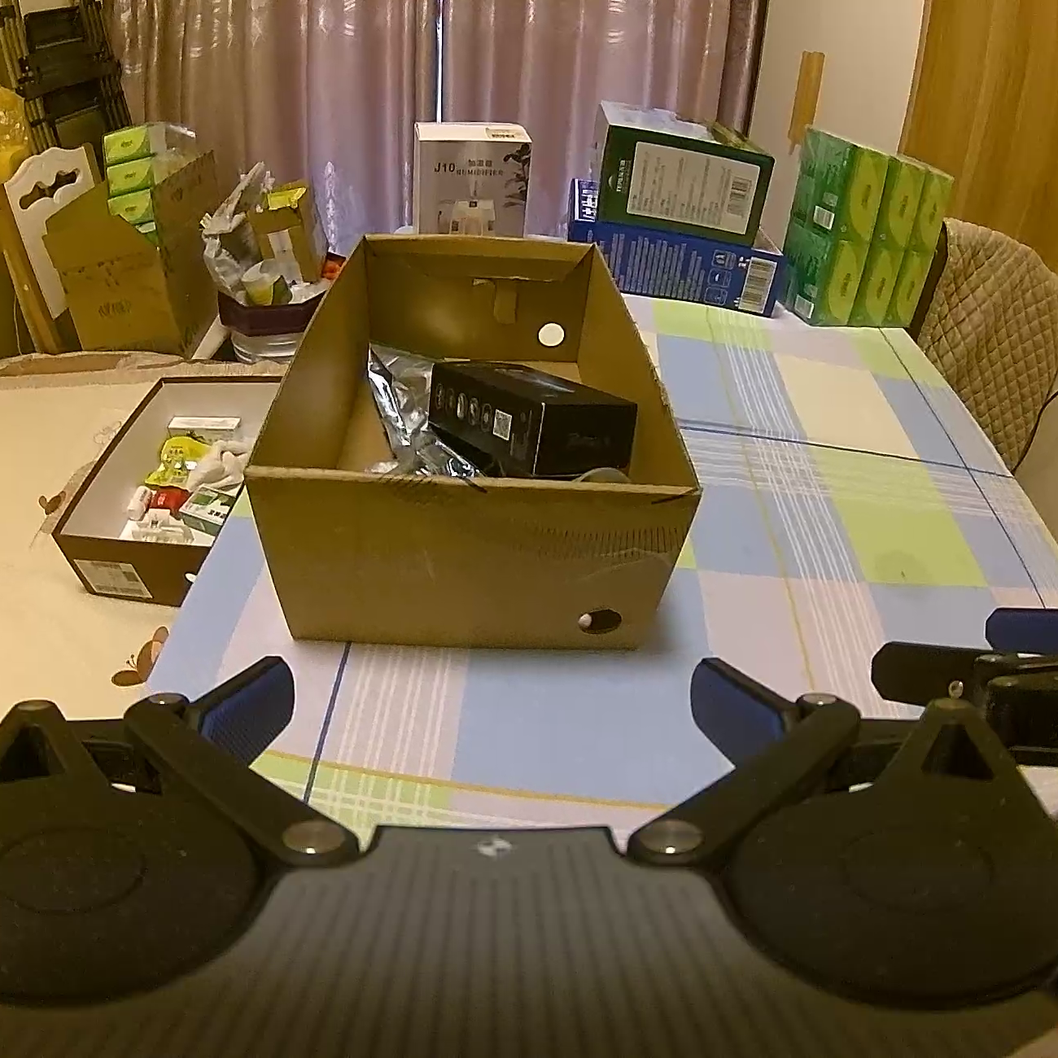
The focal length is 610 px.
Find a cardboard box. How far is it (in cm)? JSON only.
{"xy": [371, 556], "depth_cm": 29.5}
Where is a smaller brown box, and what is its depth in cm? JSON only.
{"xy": [113, 567], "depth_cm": 62.9}
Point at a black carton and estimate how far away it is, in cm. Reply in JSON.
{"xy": [534, 424], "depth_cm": 33.6}
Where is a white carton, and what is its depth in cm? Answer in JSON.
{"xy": [470, 167], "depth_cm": 63.3}
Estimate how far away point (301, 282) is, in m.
1.170
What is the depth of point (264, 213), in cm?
107.0
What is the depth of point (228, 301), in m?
1.153
